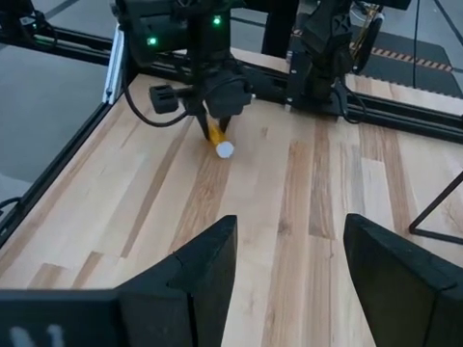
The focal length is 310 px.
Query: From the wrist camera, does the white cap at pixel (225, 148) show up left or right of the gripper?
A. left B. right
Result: A
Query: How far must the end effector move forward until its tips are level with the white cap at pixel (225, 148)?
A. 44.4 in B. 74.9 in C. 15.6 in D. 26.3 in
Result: C
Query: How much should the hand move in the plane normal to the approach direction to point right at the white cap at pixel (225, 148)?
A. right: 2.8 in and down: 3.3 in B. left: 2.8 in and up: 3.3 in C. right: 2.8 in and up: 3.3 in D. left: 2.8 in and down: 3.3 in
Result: D
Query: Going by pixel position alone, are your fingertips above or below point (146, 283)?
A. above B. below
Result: A
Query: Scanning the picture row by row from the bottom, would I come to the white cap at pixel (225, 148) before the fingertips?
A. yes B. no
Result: B
